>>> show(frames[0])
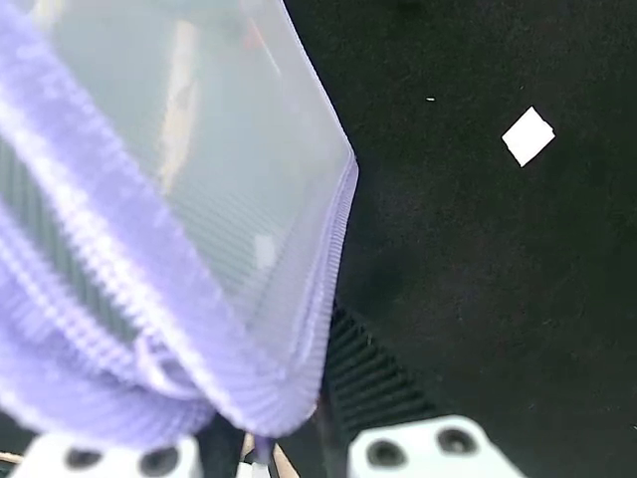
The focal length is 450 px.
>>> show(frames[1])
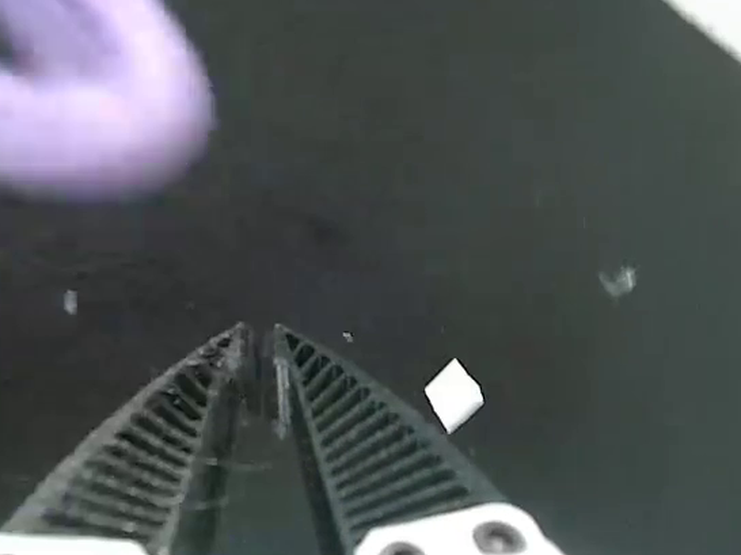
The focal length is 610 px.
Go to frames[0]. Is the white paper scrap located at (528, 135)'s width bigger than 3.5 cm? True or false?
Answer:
False.
